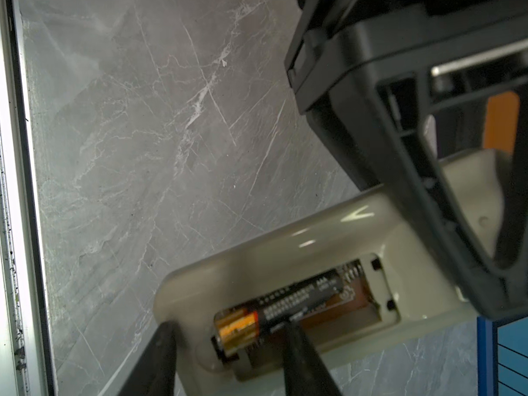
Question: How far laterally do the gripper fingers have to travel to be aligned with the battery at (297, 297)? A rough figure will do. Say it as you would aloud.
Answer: Right by two centimetres

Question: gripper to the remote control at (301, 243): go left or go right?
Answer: Right

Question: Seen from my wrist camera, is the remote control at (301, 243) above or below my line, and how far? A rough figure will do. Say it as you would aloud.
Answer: Up by two centimetres

